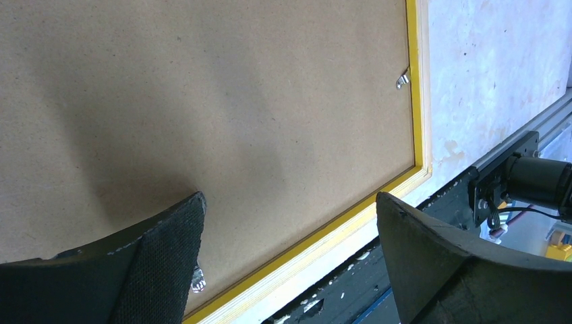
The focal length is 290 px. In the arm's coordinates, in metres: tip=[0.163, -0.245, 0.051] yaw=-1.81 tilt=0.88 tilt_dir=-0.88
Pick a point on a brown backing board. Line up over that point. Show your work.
Brown backing board: at (229, 99)
Going straight down, the gripper lands at: (258, 184)
Error right in the image: about -0.016 m
Error up in the image: about 0.050 m
Image right, in the arm's axes = (cos(yaw), sin(yaw)) = (cos(-1.81), sin(-1.81)) = (-0.237, -0.972)
Image up, in the arm's axes = (-sin(yaw), cos(yaw)) = (0.972, -0.237)
Move = error right * image right + error up * image up = -0.016 * (-0.237, -0.972) + 0.050 * (0.972, -0.237) = (0.052, 0.004) m
New position = tip + move = (0.163, -0.245) + (0.052, 0.004) = (0.215, -0.241) m
Length of the move = sqrt(0.052^2 + 0.004^2) = 0.052 m
Lined up to begin with (within 0.02 m)? 0.052 >= 0.02, so no
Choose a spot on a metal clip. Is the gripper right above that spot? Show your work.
Metal clip: at (404, 79)
Going straight down, the gripper lands at: (258, 184)
Error right in the image: about 0.134 m
Error up in the image: about 0.067 m
Image right, in the arm's axes = (cos(yaw), sin(yaw)) = (cos(-1.81), sin(-1.81)) = (-0.237, -0.972)
Image up, in the arm's axes = (-sin(yaw), cos(yaw)) = (0.972, -0.237)
Move = error right * image right + error up * image up = 0.134 * (-0.237, -0.972) + 0.067 * (0.972, -0.237) = (0.033, -0.146) m
New position = tip + move = (0.163, -0.245) + (0.033, -0.146) = (0.196, -0.391) m
Length of the move = sqrt(0.033^2 + (-0.146)^2) = 0.150 m
Lined up (within 0.02 m)? 0.150 >= 0.02, so no
